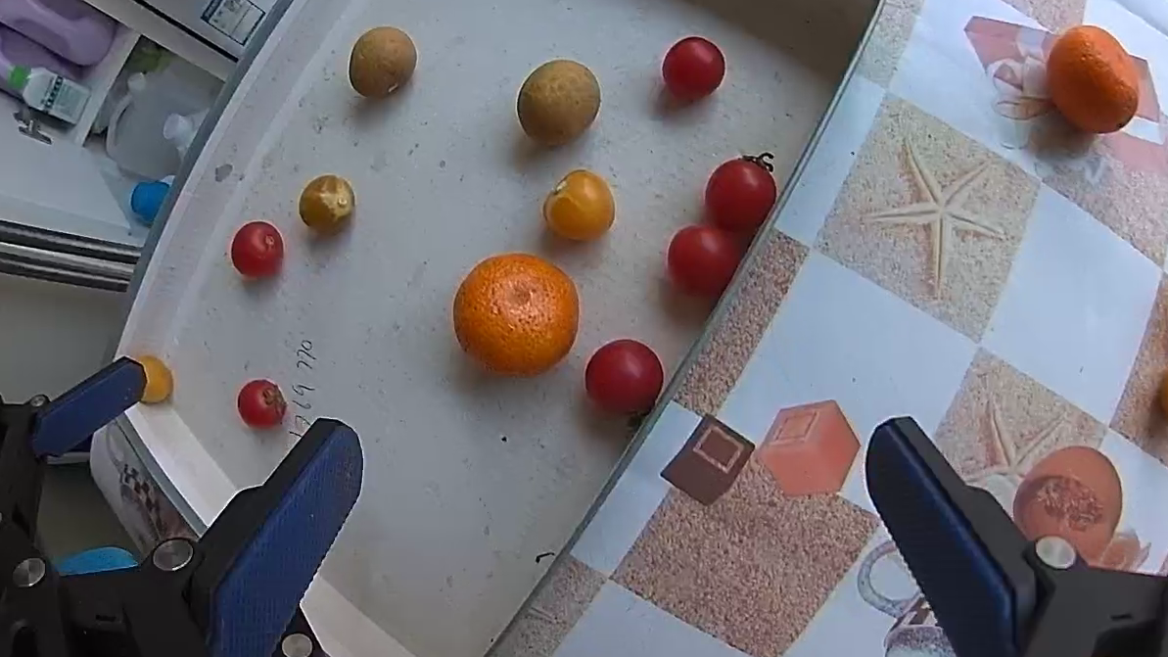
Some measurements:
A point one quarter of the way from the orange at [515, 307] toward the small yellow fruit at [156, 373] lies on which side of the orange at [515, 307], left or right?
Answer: Left.
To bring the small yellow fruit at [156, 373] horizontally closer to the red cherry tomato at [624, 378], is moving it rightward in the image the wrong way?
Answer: No.
